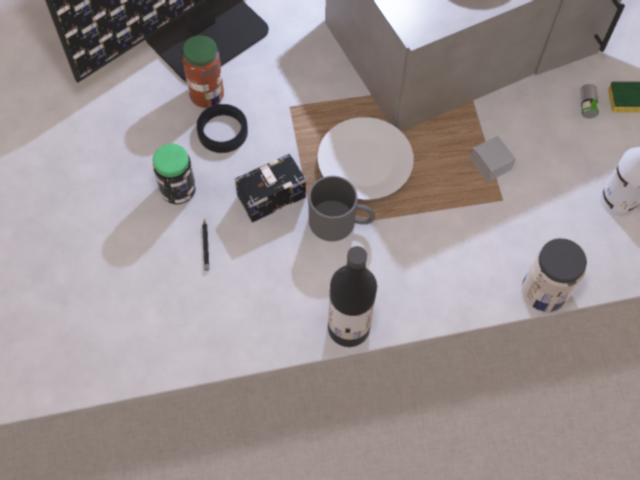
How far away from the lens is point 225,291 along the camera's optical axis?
167.4 centimetres

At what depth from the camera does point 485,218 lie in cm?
174.7

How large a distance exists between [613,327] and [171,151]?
1365mm

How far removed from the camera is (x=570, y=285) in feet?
5.10

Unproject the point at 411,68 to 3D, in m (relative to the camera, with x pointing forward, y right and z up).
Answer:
(1.644, 0.163, 0.305)

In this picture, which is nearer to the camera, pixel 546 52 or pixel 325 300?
pixel 325 300

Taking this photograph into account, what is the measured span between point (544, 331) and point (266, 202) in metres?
1.06

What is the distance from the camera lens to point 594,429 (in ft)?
7.63

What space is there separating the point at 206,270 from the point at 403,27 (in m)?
0.56

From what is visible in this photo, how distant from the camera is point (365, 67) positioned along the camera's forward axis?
6.008 feet

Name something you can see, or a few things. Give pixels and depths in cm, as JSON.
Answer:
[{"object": "pencil", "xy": [205, 246], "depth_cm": 170.3}, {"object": "box", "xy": [271, 187], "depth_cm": 168.9}]

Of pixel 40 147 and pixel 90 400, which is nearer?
pixel 90 400

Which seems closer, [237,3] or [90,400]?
[90,400]

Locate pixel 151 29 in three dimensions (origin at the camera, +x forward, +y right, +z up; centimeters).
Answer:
(178.3, -32.5, 40.6)

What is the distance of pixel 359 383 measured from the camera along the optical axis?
2372mm

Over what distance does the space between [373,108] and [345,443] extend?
2.933 feet

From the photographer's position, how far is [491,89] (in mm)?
1862

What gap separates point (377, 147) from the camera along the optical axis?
180.8 centimetres
